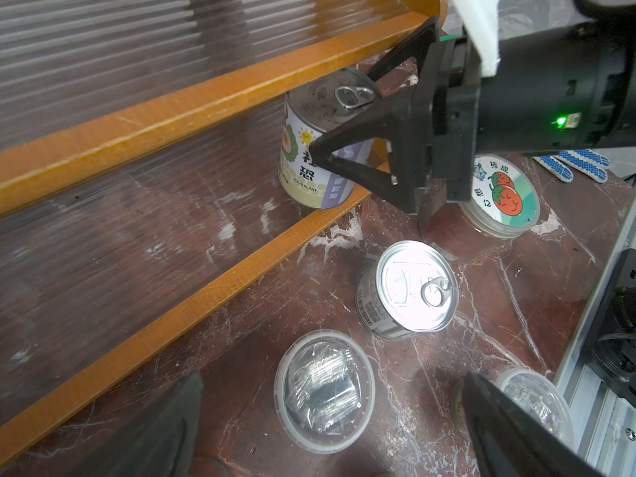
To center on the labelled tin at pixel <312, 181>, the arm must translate left.
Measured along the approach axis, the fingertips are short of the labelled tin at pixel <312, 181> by 5.9 inches.
